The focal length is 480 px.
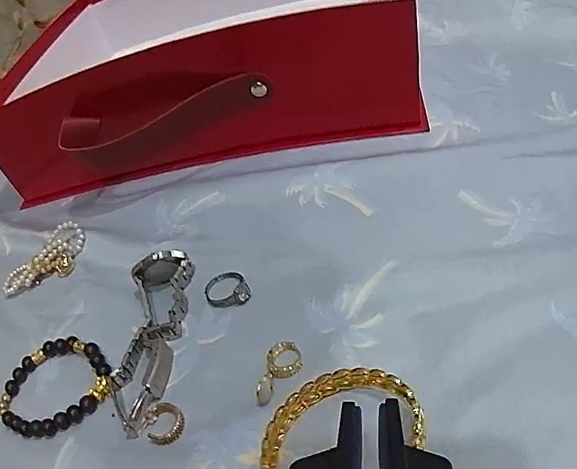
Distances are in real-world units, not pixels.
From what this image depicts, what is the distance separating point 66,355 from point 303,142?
191 millimetres

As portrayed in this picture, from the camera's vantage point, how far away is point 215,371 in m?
0.19

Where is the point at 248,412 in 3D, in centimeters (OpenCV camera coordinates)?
(-1.7, 6.7, 17.5)

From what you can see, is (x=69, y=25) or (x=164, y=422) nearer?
(x=164, y=422)

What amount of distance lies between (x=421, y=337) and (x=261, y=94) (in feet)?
0.57

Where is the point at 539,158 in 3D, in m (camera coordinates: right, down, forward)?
(0.143, -0.048, 0.248)

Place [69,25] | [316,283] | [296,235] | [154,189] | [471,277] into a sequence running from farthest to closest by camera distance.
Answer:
[69,25]
[154,189]
[296,235]
[316,283]
[471,277]

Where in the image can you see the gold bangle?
[291,407]

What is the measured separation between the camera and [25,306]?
262 mm

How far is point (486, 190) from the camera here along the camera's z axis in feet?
0.78

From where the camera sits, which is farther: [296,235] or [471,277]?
[296,235]

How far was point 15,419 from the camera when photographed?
19.4 centimetres

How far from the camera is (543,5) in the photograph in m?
0.38

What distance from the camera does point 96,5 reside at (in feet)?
1.52

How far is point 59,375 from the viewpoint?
0.700 feet

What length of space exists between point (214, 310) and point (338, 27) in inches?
6.34

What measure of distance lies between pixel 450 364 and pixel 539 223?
94mm

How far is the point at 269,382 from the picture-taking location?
0.18 m
